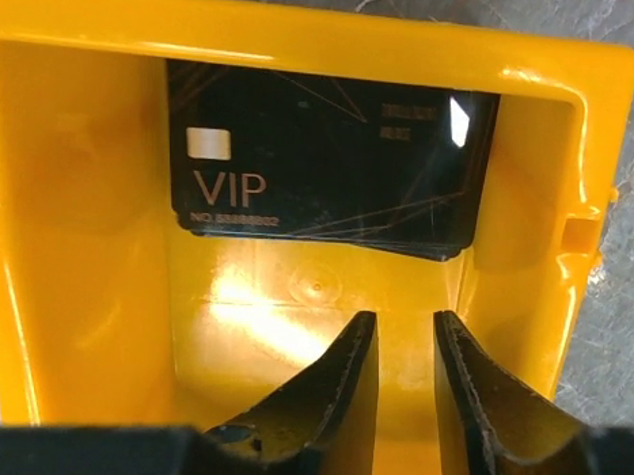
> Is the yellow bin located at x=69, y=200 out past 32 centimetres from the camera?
No
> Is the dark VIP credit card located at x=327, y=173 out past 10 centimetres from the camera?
Yes
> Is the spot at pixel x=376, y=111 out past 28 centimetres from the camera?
No
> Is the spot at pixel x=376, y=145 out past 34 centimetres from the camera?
No
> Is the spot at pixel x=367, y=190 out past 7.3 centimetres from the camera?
Yes
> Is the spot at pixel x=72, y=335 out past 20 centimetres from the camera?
No
